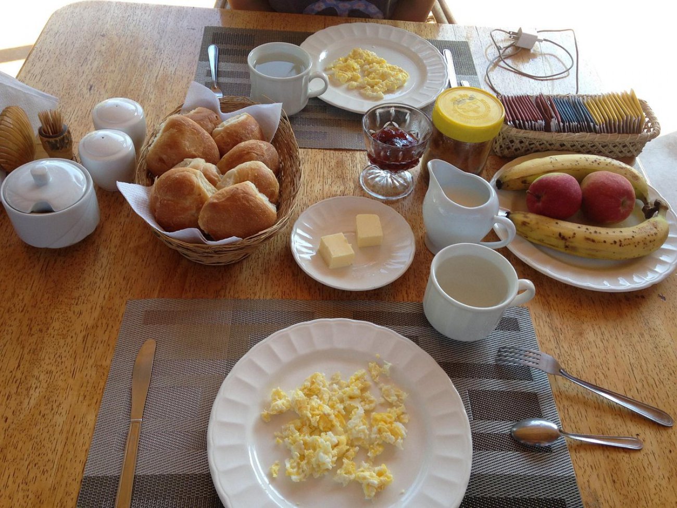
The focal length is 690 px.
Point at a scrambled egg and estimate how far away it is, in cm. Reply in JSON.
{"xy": [340, 426], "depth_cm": 67.2}
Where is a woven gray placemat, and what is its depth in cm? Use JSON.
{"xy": [317, 112], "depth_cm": 101.3}
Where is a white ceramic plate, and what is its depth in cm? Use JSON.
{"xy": [386, 49], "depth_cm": 111.8}
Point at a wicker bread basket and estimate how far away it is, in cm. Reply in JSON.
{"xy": [283, 205], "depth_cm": 80.9}
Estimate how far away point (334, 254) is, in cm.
78.3
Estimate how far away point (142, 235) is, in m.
0.83
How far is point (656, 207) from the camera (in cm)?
86.7
